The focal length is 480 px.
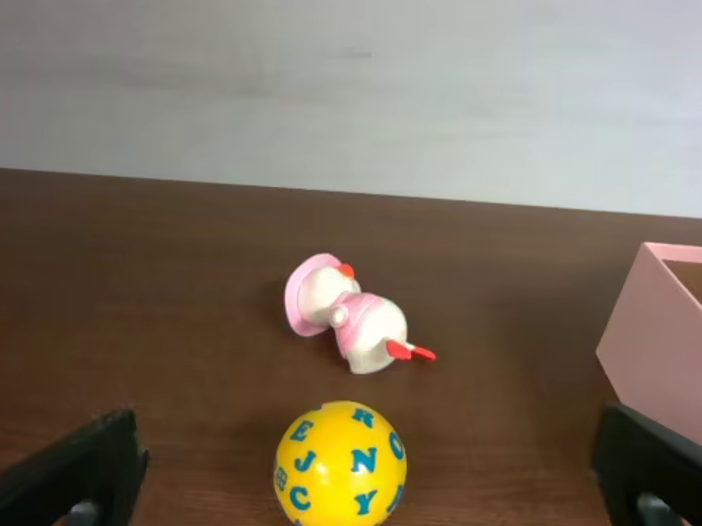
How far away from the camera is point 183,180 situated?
626mm

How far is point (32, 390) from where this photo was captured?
319 millimetres

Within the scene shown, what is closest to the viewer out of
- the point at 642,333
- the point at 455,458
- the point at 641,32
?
the point at 455,458

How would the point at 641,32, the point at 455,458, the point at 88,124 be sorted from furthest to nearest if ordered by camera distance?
the point at 88,124 → the point at 641,32 → the point at 455,458

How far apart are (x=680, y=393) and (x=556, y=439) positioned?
0.08 m

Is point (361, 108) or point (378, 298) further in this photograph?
point (361, 108)

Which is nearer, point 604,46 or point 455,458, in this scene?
point 455,458

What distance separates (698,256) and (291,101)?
0.44m

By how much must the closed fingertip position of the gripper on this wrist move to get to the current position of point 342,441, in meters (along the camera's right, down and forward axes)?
(-0.007, 0.052, 0.132)

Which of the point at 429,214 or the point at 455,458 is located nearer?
the point at 455,458

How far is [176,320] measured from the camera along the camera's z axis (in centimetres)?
38.6

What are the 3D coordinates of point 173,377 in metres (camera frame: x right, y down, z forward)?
(-0.122, 0.079, 0.333)

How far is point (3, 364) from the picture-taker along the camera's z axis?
0.34 m

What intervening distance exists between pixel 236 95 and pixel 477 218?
32.5cm

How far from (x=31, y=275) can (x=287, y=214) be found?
0.833ft

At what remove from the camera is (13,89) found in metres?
0.58

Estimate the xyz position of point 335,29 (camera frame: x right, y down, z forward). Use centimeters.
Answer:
(-1.7, -26.0, 52.8)

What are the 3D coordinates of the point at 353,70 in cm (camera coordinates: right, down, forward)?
(0.3, -22.2, 54.8)

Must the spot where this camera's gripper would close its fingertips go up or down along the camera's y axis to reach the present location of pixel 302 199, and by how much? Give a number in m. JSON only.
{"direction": "up", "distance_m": 0.113}

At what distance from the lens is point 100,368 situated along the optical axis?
337mm

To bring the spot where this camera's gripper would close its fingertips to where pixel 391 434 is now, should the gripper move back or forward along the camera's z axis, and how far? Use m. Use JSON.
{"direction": "forward", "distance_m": 0.146}

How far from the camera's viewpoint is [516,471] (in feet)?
0.92

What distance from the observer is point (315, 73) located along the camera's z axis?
55.2 centimetres

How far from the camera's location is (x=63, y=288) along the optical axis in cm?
41.5

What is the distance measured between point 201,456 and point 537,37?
528 millimetres

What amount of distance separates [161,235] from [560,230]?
1.486 ft

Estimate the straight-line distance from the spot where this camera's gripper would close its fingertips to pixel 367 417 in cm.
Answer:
15.0
